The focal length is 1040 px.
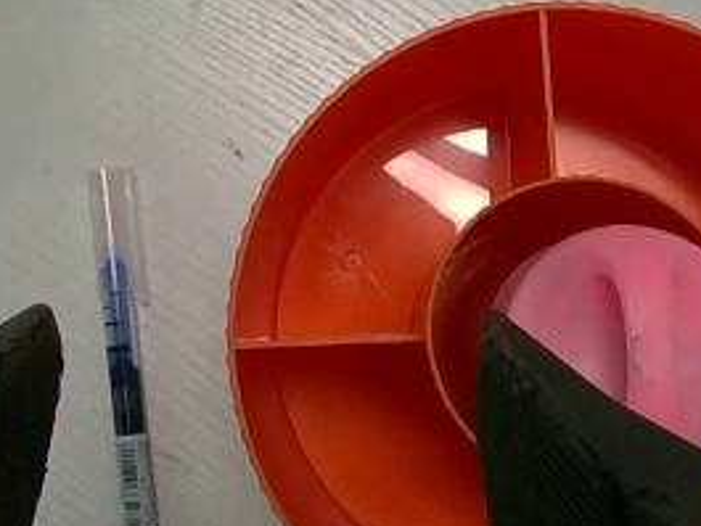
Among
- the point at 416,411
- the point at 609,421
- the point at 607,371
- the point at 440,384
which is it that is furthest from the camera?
the point at 416,411

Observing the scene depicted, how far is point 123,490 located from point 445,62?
0.163 m

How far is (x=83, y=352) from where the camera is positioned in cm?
32.8

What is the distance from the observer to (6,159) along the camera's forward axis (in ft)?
1.092

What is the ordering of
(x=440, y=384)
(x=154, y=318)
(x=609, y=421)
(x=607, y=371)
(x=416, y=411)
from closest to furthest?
(x=609, y=421), (x=607, y=371), (x=440, y=384), (x=416, y=411), (x=154, y=318)

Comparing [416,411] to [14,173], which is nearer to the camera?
[416,411]

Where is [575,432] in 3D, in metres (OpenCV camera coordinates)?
(0.021, 0.016, 0.100)

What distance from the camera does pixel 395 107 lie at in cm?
27.8

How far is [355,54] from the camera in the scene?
13.01 inches

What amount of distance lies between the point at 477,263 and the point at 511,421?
8.8cm

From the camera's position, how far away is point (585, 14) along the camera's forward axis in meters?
0.234

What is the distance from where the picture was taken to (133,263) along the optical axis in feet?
1.073

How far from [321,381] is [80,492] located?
0.308 feet

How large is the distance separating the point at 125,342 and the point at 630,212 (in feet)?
0.570

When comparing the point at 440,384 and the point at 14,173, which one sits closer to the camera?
the point at 440,384

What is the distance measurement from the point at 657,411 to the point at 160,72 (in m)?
0.220

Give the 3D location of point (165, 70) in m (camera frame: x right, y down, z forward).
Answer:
(-0.060, -0.063, 0.333)

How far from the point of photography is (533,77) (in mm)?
242

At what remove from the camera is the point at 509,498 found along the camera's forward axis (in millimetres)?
125

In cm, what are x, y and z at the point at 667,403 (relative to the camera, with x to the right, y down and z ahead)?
(4.9, 2.1, 16.2)

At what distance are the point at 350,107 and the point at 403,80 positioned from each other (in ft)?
0.059

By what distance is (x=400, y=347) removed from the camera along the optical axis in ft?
0.761

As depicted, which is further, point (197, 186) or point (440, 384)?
point (197, 186)
